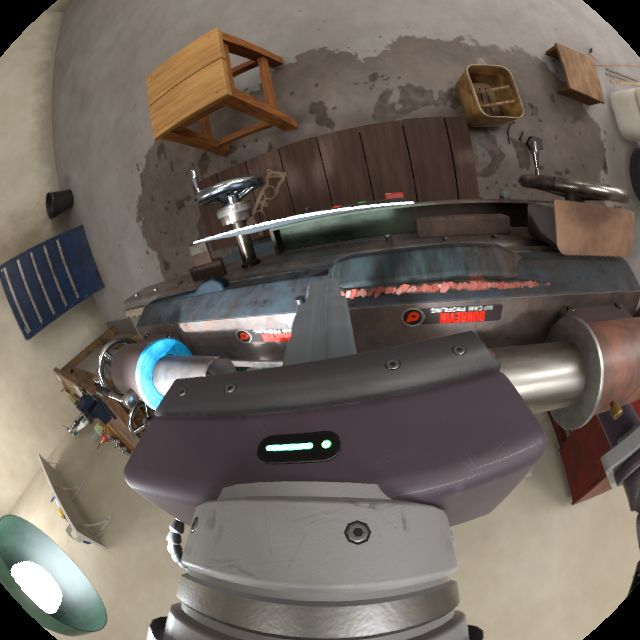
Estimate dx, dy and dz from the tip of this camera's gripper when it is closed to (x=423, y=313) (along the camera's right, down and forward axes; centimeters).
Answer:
(10.7, 1.2, 6.8)

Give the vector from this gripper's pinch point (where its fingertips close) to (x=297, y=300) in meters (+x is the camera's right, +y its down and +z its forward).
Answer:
(-0.021, 0.004, 0.001)

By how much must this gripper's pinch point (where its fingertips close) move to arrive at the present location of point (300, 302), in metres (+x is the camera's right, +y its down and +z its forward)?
(-0.019, 0.006, 0.002)

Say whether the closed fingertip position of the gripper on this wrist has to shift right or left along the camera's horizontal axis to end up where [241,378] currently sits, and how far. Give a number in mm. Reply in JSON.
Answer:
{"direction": "left", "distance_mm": 30}

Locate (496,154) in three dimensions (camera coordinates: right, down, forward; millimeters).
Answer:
(724, -679, 681)

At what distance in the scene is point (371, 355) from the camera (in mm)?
74

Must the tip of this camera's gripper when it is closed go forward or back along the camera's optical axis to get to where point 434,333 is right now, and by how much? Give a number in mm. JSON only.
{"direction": "forward", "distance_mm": 78}

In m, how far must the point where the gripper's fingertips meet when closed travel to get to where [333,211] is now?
0.089

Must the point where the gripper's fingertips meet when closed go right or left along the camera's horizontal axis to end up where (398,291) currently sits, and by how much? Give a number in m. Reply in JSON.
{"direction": "right", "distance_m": 0.080}

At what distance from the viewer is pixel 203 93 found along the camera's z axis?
1.521 feet

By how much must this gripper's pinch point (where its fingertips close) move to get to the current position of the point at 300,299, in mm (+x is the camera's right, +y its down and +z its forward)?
(-19, 4, 1)

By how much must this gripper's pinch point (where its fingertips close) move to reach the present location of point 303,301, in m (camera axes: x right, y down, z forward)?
(-0.017, 0.005, 0.002)

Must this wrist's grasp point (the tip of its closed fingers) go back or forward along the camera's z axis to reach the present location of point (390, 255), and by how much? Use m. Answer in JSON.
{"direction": "forward", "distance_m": 0.094}

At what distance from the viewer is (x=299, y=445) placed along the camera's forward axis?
0.049 metres

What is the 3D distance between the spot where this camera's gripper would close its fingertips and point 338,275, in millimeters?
118

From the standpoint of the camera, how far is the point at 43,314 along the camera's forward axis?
1.153m

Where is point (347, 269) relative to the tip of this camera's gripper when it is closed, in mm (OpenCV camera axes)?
(28, -41, 108)
